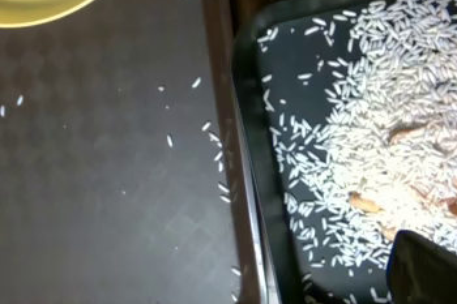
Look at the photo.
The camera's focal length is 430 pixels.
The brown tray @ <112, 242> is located 170 mm from the end effector's fingertips.
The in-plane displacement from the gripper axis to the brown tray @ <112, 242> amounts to 37 mm left and 106 mm down.
